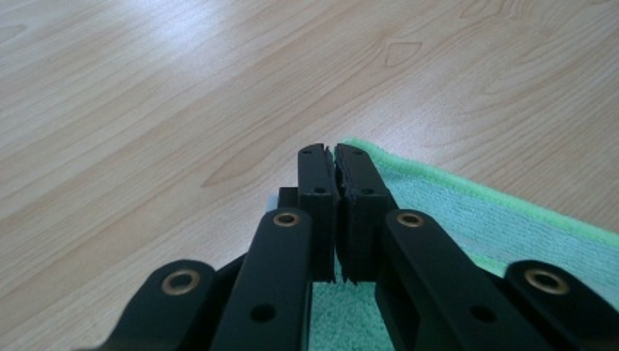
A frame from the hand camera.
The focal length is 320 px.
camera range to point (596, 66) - 190 millimeters
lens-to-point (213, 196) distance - 157 millimeters
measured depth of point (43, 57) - 195 millimeters
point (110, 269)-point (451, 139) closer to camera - Point (110, 269)
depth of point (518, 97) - 181 millimeters
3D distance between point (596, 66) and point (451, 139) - 109 millimeters
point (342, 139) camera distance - 170 millimeters
